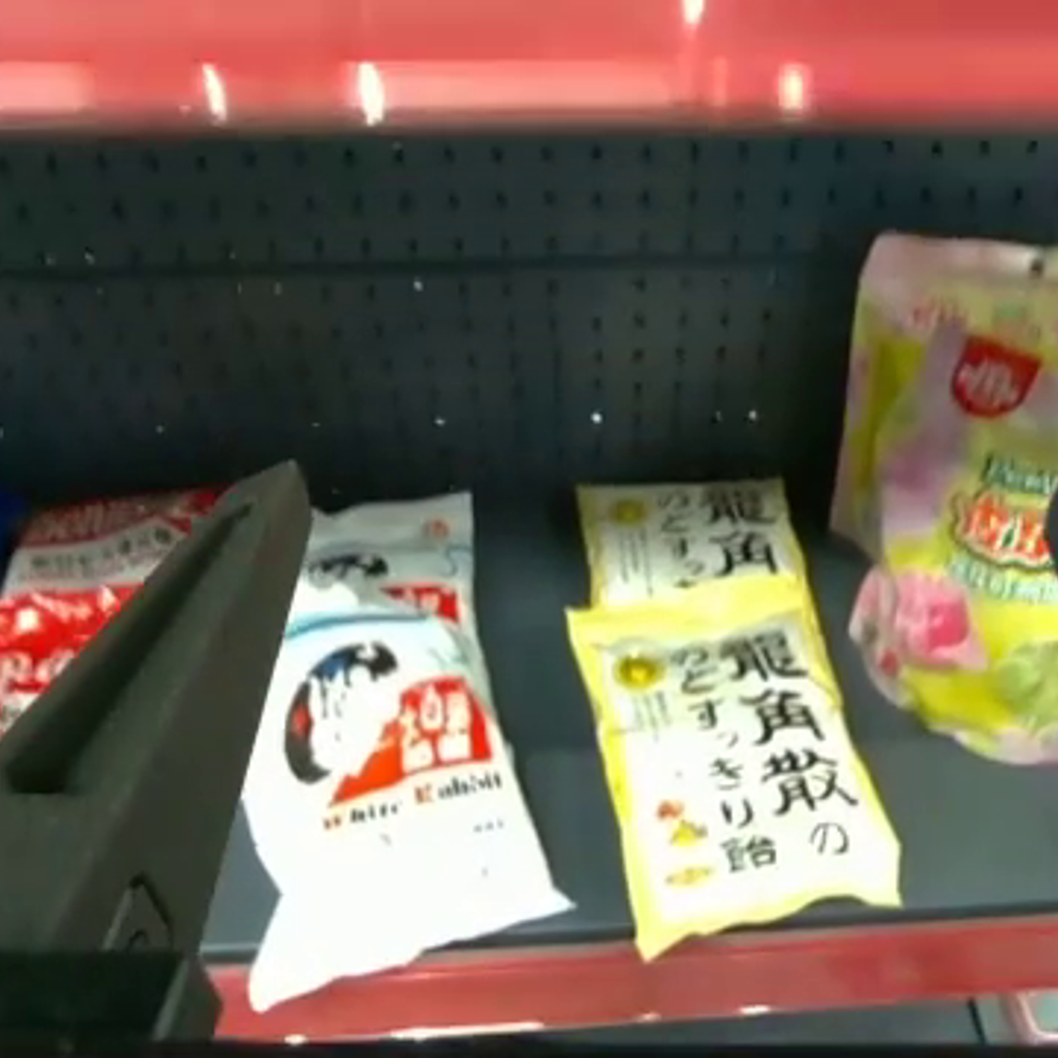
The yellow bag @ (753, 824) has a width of 0.113 metres.
